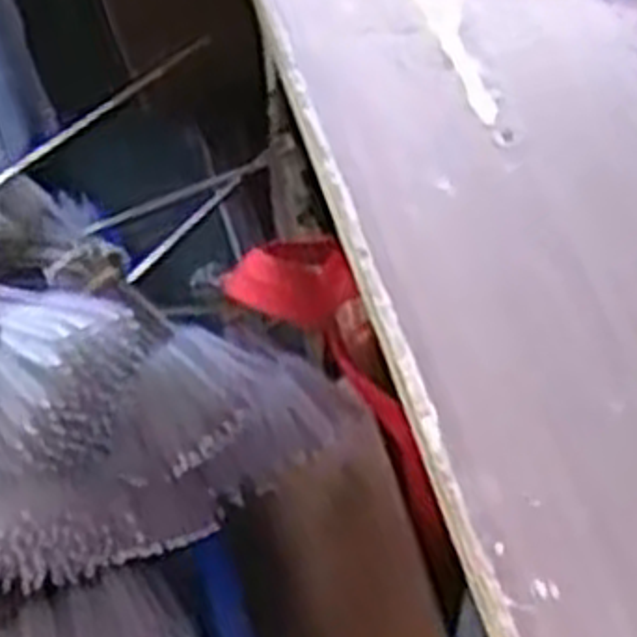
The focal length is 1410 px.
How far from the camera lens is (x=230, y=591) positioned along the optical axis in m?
0.79

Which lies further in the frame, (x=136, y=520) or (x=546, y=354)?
(x=136, y=520)

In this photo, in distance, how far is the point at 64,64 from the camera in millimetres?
1125

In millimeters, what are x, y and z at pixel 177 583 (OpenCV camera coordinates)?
(-78, 148, 785)

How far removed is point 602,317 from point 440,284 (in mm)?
45

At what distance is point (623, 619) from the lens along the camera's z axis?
33.5cm

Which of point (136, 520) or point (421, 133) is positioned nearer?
point (421, 133)

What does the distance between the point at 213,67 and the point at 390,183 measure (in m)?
0.81

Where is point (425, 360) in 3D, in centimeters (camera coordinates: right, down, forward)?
(2.8, 1.1, 37.1)

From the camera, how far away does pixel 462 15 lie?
432mm

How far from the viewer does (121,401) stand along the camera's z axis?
0.72 meters

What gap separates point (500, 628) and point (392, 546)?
45.1cm

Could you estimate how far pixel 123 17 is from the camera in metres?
1.10

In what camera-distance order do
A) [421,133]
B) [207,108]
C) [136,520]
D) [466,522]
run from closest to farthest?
[466,522] < [421,133] < [136,520] < [207,108]

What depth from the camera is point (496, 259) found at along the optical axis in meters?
0.39

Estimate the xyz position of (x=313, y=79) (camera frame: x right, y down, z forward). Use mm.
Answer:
(-1, -72, 424)

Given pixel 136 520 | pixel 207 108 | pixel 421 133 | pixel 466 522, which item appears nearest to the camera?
pixel 466 522

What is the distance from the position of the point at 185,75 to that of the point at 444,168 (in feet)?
2.65

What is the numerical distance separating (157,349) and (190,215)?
0.529 feet

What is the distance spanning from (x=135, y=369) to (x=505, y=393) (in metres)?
0.38

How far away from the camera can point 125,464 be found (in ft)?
2.40

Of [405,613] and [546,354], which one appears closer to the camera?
[546,354]

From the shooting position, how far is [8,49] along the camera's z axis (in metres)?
1.11
